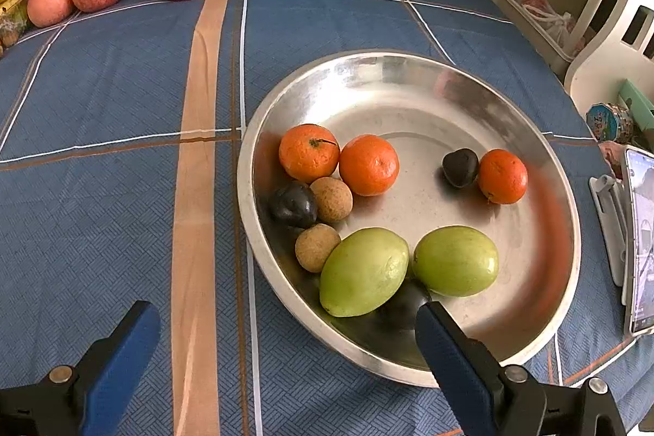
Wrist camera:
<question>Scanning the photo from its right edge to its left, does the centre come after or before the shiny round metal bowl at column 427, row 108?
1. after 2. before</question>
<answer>1. after</answer>
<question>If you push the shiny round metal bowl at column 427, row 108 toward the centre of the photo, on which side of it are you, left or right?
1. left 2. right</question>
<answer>2. right</answer>
